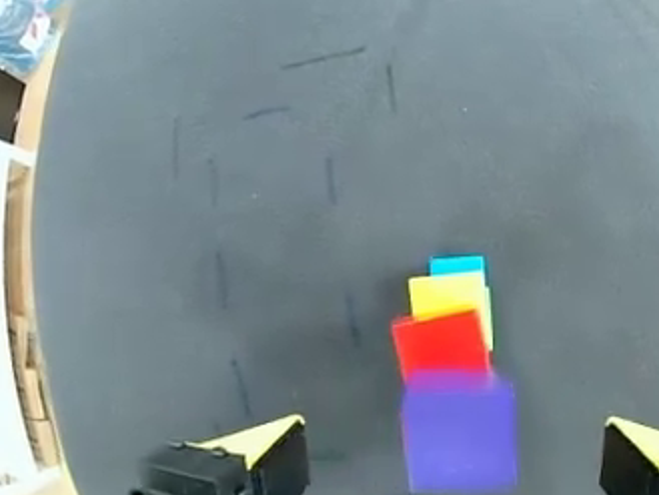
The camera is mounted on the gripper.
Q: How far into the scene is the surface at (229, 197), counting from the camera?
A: 29 cm
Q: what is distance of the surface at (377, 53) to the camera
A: 27 cm
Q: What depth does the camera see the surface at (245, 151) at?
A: 29 cm
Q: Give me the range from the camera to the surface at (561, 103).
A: 24 cm
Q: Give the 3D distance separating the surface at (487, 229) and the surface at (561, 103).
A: 10 cm
